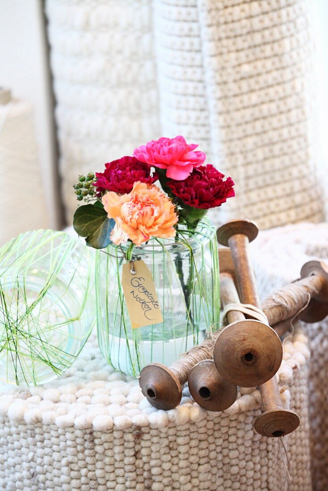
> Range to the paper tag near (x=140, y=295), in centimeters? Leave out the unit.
81.0
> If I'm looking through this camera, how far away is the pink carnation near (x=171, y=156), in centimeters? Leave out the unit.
78.4
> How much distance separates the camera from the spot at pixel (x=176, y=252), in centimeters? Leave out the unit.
82.3
